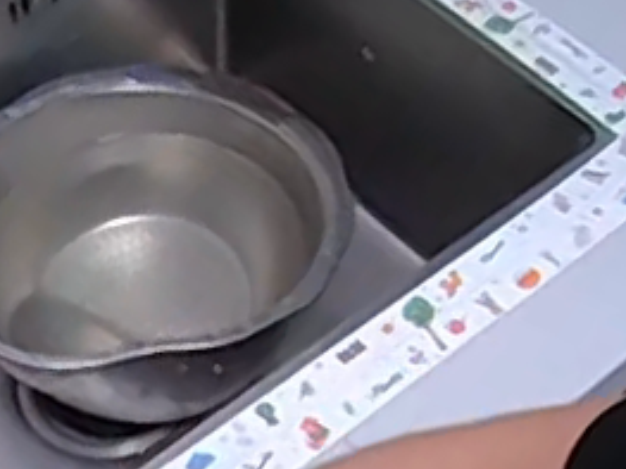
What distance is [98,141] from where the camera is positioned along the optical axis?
31.85 inches

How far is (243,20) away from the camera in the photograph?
89.0cm

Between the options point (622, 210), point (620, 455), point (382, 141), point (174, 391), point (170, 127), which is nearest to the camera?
point (620, 455)

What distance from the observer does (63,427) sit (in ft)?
2.60

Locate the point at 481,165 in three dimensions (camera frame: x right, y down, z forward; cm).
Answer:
(11.3, -4.6, 90.4)

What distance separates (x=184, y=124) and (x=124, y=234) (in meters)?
0.08

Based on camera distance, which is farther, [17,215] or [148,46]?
[148,46]

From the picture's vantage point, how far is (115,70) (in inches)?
32.14

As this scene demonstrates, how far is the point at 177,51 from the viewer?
0.96 m

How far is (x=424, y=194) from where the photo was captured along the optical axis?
0.96 m

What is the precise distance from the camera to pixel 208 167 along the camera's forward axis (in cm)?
80.0

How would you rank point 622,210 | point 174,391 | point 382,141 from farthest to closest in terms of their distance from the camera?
point 382,141
point 174,391
point 622,210

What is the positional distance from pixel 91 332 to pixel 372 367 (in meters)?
0.25

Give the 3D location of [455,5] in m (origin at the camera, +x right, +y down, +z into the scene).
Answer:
(0.078, -0.125, 0.738)

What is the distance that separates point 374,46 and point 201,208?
0.15 meters

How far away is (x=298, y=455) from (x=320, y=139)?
0.27 meters

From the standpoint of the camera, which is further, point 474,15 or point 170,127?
point 170,127

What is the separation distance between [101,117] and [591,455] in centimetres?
47.9

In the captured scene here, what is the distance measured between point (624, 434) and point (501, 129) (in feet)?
1.54

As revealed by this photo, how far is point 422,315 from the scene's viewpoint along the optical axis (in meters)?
0.62

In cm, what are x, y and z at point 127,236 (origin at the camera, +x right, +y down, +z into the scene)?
(-11.6, 0.1, 82.4)

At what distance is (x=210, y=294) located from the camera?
834 mm

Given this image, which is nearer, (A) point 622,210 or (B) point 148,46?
(A) point 622,210
